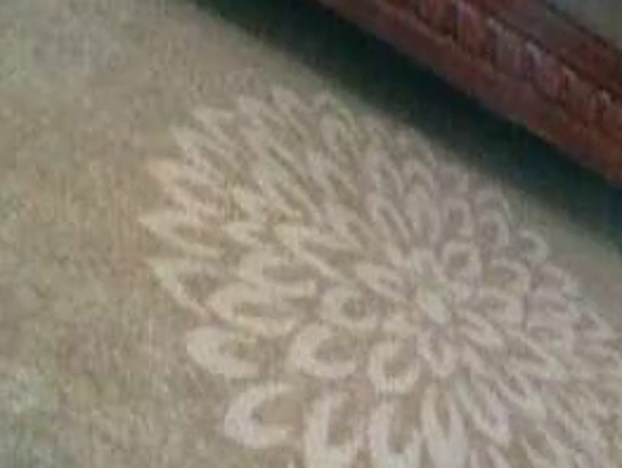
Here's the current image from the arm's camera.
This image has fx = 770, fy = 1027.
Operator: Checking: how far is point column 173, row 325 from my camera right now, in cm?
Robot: 47.4
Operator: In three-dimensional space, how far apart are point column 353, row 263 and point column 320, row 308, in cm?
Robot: 6.0
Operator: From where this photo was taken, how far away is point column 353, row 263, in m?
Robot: 0.590
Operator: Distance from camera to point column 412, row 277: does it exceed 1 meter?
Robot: No.
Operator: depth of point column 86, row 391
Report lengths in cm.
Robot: 41.7
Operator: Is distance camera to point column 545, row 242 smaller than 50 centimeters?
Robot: No.
